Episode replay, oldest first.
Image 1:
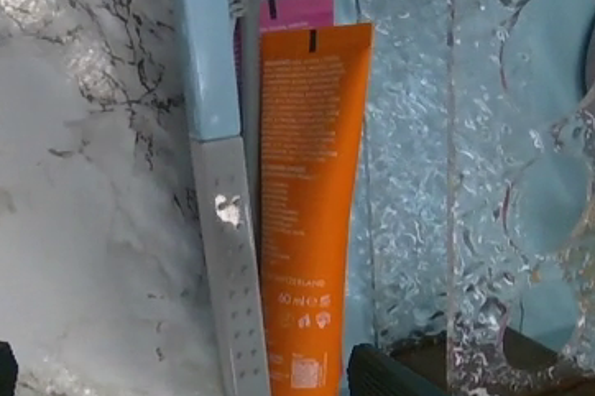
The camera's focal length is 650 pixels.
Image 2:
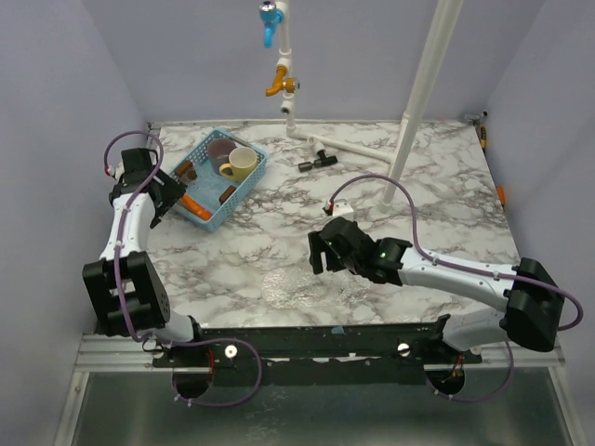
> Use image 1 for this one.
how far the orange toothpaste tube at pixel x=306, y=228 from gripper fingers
0.080 m.
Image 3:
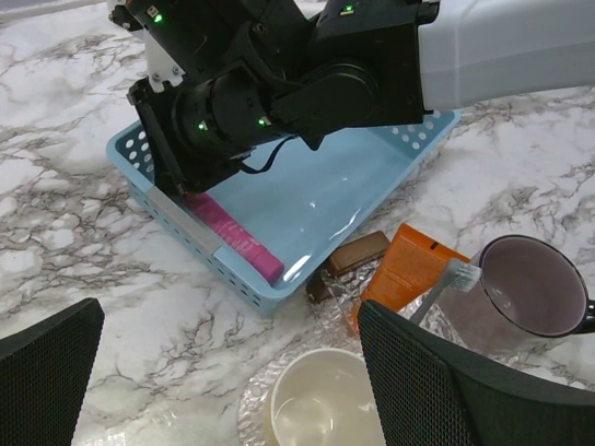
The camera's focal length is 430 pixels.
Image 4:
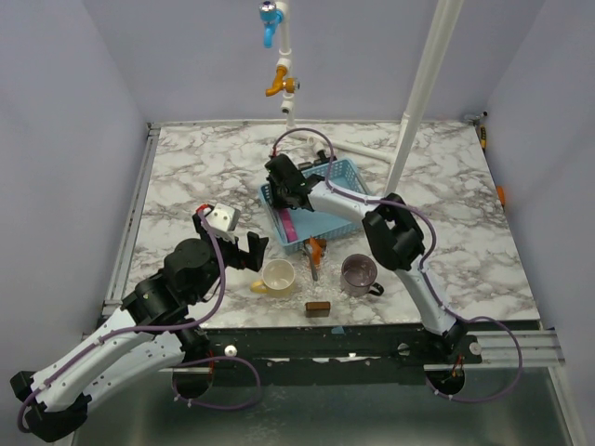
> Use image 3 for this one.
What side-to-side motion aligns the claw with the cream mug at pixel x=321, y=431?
0.068 m to the right.
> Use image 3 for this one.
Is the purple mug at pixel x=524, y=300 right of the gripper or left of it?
Right.
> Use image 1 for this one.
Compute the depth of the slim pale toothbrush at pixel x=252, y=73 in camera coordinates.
0.224 m.
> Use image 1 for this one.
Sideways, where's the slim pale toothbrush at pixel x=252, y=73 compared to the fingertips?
0.022 m to the right.
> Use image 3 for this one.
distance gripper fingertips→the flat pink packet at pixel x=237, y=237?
0.260 m.
